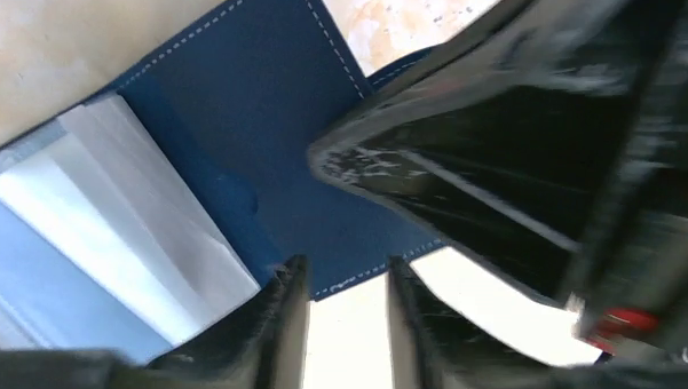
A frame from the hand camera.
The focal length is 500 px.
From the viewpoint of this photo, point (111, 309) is 15.1 centimetres away.
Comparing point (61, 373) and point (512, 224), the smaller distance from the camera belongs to point (61, 373).
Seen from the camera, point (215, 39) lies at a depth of 15.2 centimetres.
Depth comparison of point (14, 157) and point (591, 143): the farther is point (14, 157).
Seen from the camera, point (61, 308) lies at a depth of 15.2 centimetres.
